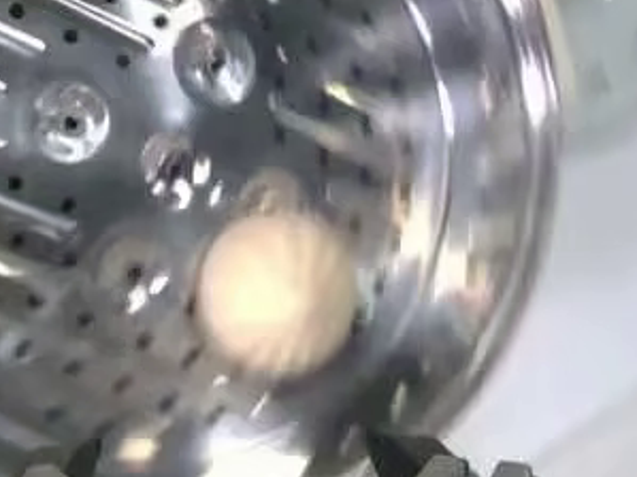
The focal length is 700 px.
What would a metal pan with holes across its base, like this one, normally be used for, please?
Steaming or draining food.
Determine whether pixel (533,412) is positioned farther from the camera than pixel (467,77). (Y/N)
Y.
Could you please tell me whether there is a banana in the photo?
No, there is no banana in the photo.
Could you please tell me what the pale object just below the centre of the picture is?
It looks like a round, pale bun with a pleated surface.
